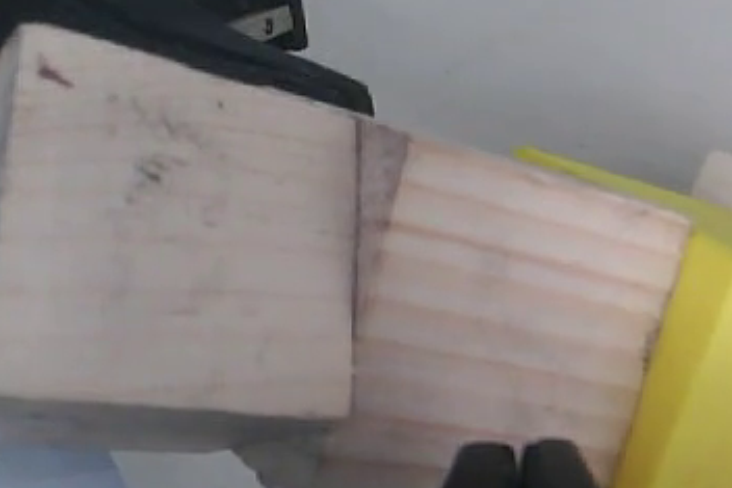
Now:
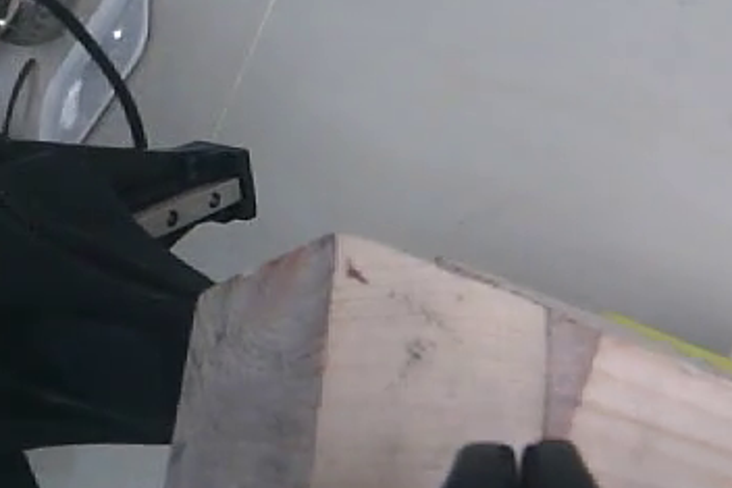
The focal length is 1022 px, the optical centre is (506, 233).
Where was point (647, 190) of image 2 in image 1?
[634, 20]
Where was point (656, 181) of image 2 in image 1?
[642, 10]
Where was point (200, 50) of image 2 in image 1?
out of view
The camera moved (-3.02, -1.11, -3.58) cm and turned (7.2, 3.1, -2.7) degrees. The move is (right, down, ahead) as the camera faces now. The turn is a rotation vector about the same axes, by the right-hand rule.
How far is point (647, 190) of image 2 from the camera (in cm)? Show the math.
Match in image 1: (634, 20)
Lens distortion: small
Without the rotation = (634, 20) rotated by (-7.2, -3.1, 2.7) degrees = (583, 157)
Disparity in x = 583 - 647 = -64 px
Pixels from centre = 583 - 506 = 77 px
Depth = (focal length · move right - pixels from centre · move ahead) / disparity = (1022 · (-3.02) - 77 · (-3.58)) / (-64) = (-3086.44 - (-275.66)) / (-64) = -2810.78 / (-64) = 43.9 cm
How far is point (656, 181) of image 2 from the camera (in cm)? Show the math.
Match in image 1: (642, 10)
Lens distortion: small
Without the rotation = (642, 10) rotated by (-7.2, -3.1, 2.7) degrees = (591, 148)
Disparity in x = 591 - 656 = -65 px
Pixels from centre = 591 - 506 = 85 px
Depth = (focal length · move right - pixels from centre · move ahead) / disparity = (1022 · (-3.02) - 85 · (-3.58)) / (-65) = (-3086.44 - (-304.3)) / (-65) = -2782.14 / (-65) = 42.8 cm
